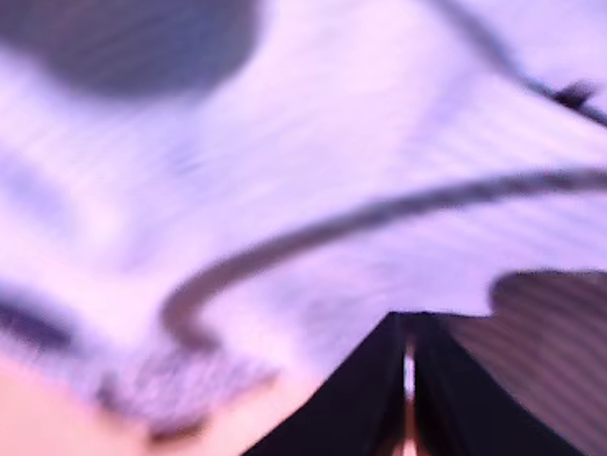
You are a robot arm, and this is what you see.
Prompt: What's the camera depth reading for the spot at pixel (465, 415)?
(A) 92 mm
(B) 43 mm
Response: A

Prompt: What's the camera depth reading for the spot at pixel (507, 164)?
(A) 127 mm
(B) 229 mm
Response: A

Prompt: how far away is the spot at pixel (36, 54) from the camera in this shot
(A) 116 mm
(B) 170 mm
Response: A

